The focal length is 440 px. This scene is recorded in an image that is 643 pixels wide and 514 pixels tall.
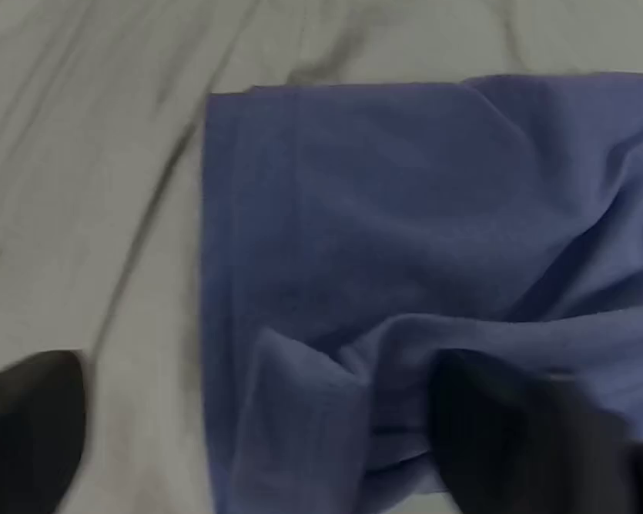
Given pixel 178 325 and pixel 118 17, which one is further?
pixel 118 17

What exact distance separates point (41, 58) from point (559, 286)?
0.853ft

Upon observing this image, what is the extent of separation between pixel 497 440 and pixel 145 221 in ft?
0.460

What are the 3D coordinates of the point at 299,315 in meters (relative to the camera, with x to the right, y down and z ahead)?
(-0.007, 0.021, 0.155)

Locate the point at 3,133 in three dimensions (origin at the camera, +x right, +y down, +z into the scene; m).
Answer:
(-0.145, -0.051, 0.159)

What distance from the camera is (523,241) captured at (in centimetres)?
16.5

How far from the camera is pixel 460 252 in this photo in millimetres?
163

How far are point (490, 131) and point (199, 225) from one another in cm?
12.6

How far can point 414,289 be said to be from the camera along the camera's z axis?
161 millimetres

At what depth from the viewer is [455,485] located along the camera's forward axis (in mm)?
92

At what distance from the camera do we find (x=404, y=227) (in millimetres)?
163

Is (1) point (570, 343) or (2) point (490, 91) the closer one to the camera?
(1) point (570, 343)

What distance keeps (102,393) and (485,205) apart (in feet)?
0.532

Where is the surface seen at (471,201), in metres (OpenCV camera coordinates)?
(0.059, -0.020, 0.167)

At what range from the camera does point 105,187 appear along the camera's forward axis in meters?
0.161

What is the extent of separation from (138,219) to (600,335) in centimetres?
18.6

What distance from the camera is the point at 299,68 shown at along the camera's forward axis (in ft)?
0.594

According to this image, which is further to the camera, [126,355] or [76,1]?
[76,1]

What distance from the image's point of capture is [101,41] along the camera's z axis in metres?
0.173

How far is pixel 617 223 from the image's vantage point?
0.174 meters

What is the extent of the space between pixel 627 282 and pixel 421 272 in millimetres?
104
